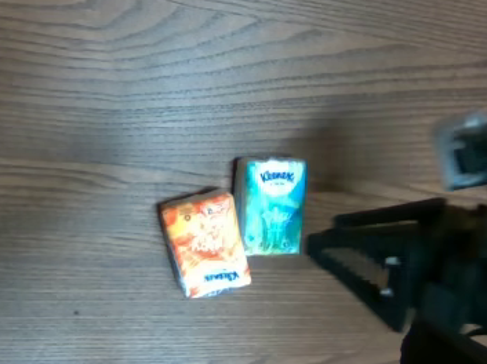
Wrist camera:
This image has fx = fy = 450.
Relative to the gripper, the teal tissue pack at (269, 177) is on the right.
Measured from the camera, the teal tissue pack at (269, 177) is 335mm away.
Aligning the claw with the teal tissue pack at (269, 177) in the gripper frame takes 58mm right and 76mm down.
